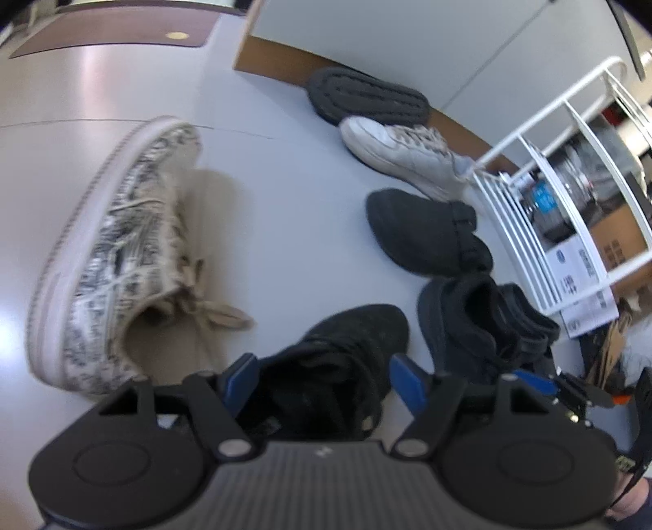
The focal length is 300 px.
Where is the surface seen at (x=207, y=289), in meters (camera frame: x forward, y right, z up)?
(0.296, -0.119, -0.001)

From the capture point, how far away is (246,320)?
0.302 m

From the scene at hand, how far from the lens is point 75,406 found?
0.616 ft

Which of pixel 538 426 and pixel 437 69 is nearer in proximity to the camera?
pixel 538 426

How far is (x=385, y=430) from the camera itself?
32.0cm

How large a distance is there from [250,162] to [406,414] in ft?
1.297

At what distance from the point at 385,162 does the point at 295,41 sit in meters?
0.301

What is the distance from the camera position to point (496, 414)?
0.066 m

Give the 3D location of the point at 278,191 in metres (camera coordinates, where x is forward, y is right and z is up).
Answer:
(0.393, -0.060, 0.131)

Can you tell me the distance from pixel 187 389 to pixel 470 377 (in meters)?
0.325

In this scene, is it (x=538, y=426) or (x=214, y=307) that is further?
(x=214, y=307)

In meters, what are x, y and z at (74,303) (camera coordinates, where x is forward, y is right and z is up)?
(0.155, -0.170, -0.010)

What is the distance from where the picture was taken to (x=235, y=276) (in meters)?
0.317

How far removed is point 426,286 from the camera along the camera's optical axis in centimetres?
42.6

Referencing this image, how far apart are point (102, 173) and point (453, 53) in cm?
67.1

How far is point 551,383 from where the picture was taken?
24.4 centimetres

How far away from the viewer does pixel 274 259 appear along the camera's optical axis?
348 mm

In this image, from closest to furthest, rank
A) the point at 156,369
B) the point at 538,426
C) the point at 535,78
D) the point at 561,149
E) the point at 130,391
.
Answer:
the point at 538,426, the point at 130,391, the point at 156,369, the point at 535,78, the point at 561,149

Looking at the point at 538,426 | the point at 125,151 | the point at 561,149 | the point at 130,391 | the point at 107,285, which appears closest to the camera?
the point at 538,426

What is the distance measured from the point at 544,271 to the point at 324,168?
0.701 m

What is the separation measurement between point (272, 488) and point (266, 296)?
284 mm

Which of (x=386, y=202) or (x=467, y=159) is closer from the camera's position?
(x=386, y=202)

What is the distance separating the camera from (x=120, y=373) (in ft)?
0.576
